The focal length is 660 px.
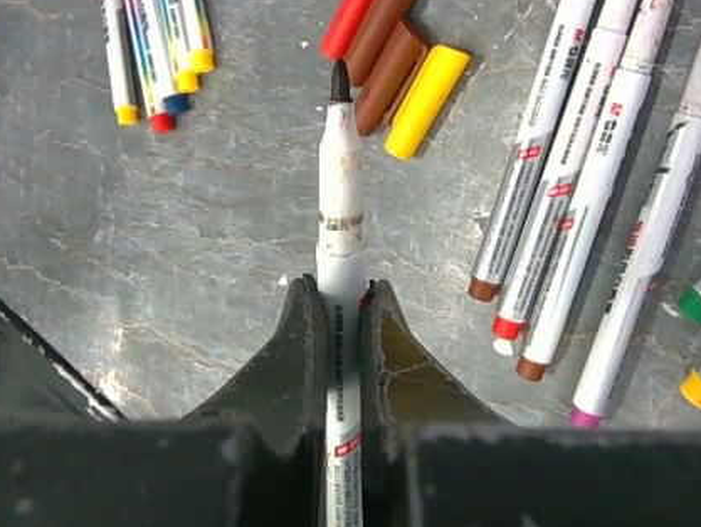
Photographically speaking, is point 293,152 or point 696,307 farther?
point 293,152

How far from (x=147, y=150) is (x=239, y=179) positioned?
0.062m

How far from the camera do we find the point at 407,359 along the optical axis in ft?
0.323

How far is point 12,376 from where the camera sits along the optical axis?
1.373 feet

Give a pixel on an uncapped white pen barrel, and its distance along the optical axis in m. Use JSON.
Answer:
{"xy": [338, 182], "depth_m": 0.117}

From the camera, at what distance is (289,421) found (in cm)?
7.5

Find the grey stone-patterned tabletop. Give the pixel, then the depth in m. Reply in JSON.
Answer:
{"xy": [239, 239], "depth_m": 0.288}

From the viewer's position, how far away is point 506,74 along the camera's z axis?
0.208 meters

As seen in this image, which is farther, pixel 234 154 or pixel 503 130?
pixel 234 154

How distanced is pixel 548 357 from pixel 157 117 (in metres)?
0.197

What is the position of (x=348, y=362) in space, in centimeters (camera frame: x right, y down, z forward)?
(0.0, 1.4, 9.7)

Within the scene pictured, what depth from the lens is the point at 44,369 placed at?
396 millimetres

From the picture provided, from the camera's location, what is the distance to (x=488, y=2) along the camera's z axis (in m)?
0.208

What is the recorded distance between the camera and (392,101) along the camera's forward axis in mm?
229

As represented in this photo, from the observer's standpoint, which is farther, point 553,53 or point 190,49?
point 190,49

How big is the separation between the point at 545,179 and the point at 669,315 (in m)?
0.054

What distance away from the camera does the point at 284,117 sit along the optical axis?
0.862 feet

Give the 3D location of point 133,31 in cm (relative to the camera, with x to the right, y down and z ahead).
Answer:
(-9.9, -10.6, 29.5)

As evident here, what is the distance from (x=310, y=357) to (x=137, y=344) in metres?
0.267
